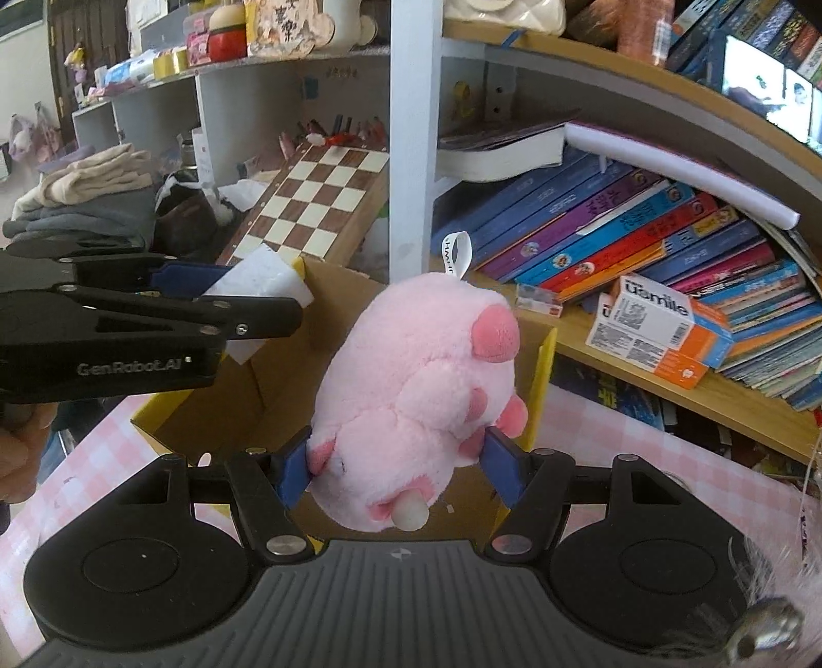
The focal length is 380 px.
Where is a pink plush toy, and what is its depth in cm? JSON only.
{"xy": [416, 391], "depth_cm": 11.4}
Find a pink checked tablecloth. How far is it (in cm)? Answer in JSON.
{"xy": [88, 463], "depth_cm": 29.3}
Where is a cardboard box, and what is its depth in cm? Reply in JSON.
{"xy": [267, 381], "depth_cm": 35.4}
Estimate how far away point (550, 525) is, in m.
0.061
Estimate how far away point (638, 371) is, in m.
0.358
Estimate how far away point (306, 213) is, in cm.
41.7
